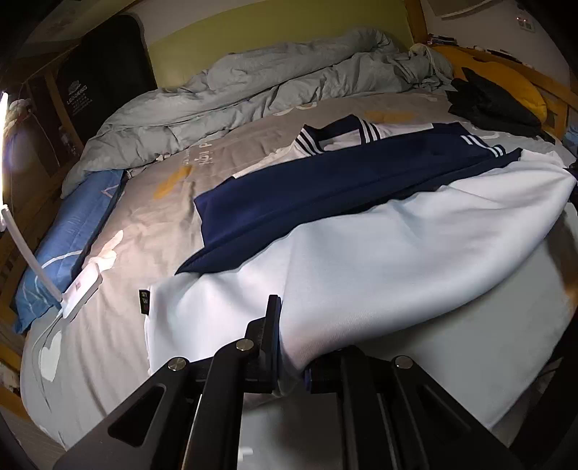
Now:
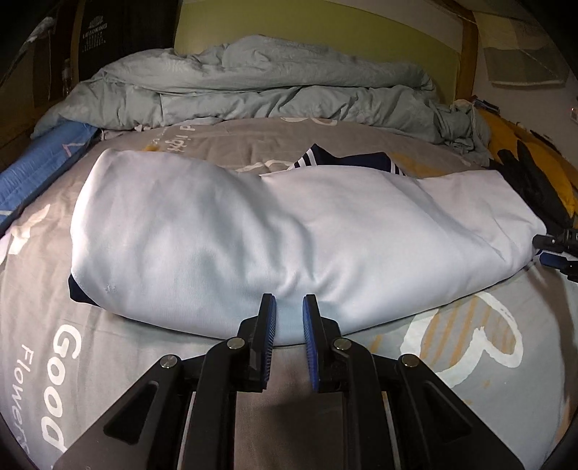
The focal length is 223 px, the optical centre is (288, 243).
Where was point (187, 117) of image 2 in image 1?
[200, 137]
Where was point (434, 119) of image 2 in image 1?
[395, 71]
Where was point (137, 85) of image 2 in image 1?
[146, 125]
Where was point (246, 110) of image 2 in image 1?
[245, 117]
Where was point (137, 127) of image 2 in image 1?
[158, 158]
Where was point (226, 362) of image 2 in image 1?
on the gripper
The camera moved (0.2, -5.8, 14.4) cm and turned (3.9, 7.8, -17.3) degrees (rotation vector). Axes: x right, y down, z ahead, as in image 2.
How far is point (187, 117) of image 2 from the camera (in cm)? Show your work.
Same point in image 1: (200, 137)
Lens distortion: too large to triangulate
Estimated depth ≈ 47.1 cm
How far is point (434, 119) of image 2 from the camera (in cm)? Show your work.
Same point in image 1: (395, 71)
Lens distortion: too large to triangulate
Estimated depth ≈ 54.4 cm
